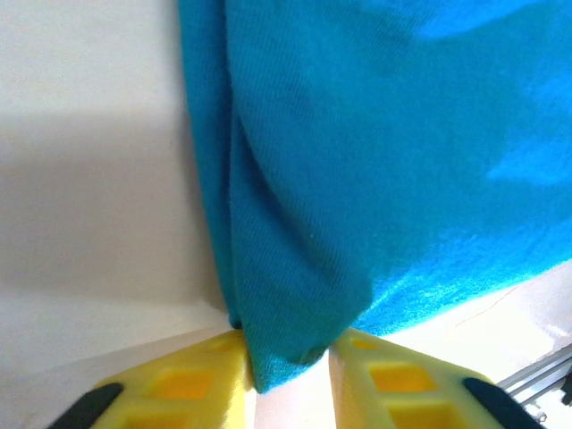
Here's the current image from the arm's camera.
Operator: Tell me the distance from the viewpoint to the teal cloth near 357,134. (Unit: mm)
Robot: 81 millimeters.
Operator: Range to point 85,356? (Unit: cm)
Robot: 7.7 centimeters.
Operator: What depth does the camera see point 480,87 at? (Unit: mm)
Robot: 94 millimeters.
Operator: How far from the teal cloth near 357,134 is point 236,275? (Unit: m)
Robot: 0.042 meters.
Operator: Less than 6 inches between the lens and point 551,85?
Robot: Yes.
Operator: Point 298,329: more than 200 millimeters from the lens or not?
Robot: No.
